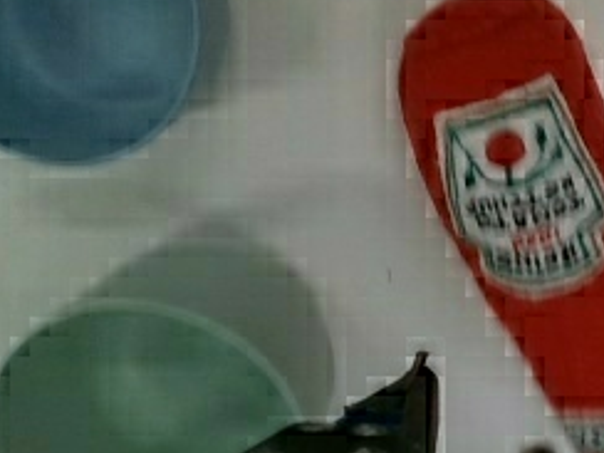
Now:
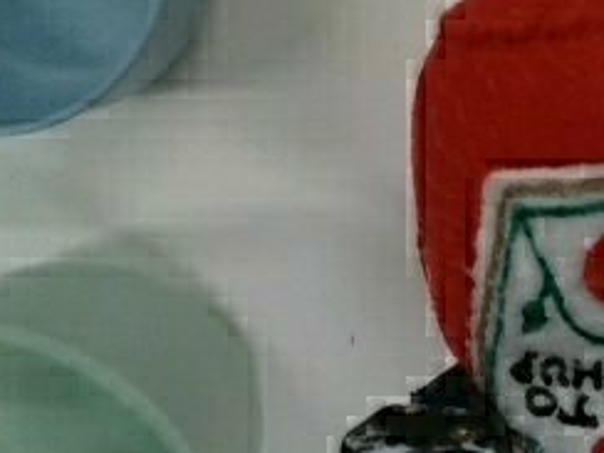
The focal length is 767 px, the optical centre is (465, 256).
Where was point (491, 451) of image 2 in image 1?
on the gripper
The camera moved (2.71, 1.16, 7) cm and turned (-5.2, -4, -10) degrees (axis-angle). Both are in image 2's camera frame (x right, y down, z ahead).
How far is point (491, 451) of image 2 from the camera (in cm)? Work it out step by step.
Same point in image 1: it moves with the camera, so can't triangulate
Depth ~ 12.1 cm
